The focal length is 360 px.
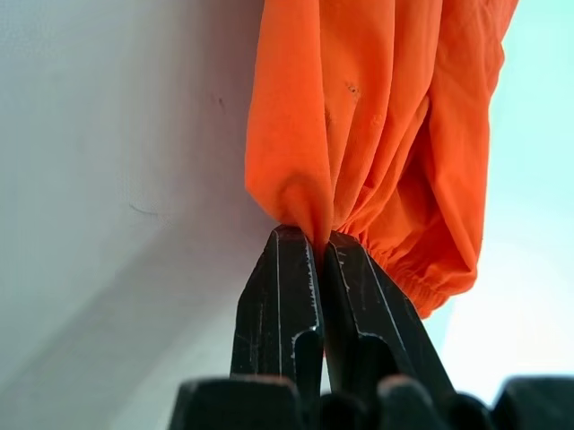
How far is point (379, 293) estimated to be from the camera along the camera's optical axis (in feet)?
0.22

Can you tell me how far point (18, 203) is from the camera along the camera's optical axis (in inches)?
3.26

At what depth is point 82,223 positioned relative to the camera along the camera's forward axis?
94 mm

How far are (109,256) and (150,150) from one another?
33 mm

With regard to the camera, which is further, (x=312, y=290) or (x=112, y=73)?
(x=112, y=73)

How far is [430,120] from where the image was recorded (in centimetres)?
13.9

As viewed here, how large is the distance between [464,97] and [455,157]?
25 mm

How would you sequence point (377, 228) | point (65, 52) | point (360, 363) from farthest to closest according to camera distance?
point (377, 228)
point (65, 52)
point (360, 363)

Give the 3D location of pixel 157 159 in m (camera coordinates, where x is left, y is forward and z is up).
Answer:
(0.037, 0.106, 0.016)

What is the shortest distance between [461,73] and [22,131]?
151 millimetres

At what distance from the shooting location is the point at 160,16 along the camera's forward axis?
0.10 meters

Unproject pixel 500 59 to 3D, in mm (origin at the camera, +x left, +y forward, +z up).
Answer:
(-98, 157, 70)

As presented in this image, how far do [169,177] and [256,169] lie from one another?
1.45 inches

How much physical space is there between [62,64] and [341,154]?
72 millimetres

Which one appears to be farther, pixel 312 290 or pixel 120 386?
pixel 120 386

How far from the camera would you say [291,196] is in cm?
8.1

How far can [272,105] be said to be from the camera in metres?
0.08

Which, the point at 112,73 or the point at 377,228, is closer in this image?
the point at 112,73

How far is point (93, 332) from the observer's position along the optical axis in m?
0.10

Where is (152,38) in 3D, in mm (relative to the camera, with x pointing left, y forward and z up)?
(36, 98, 49)

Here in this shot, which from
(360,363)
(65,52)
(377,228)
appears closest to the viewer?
(360,363)

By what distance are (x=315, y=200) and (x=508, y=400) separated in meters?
0.05

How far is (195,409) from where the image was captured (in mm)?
43
